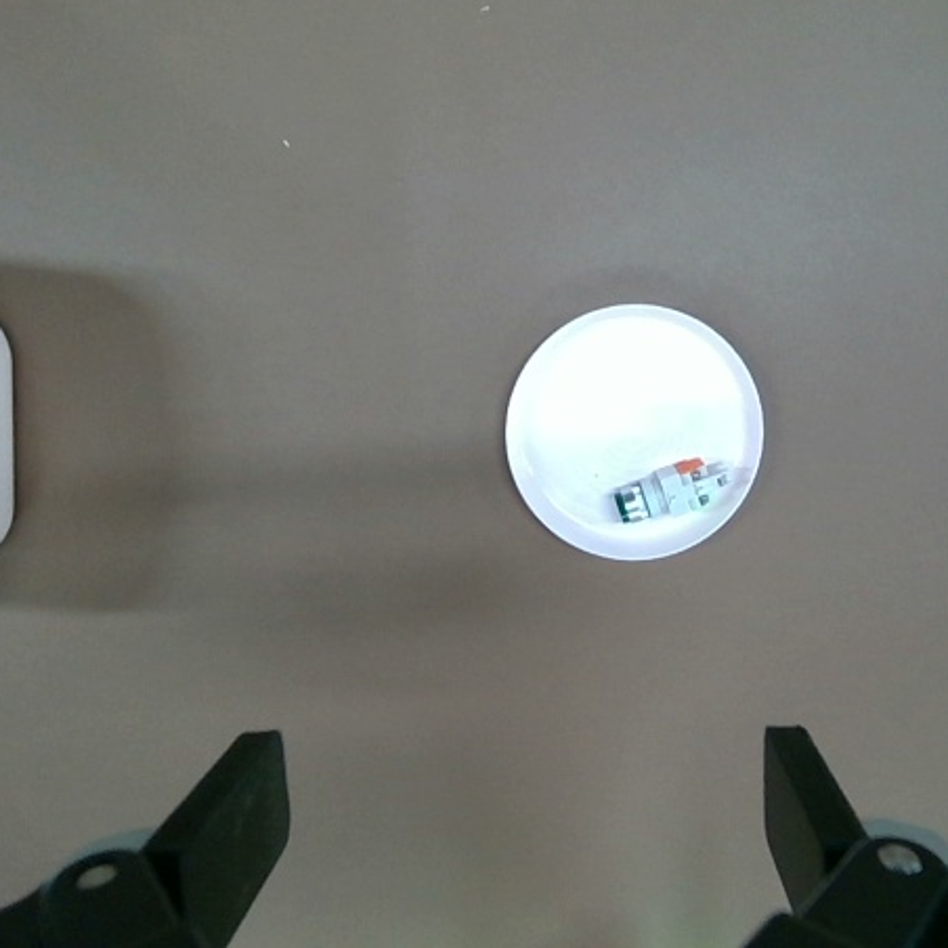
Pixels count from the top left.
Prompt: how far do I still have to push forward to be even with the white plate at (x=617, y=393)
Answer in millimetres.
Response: 432 millimetres

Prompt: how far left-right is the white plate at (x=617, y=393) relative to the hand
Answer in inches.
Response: 1.7 inches to the right

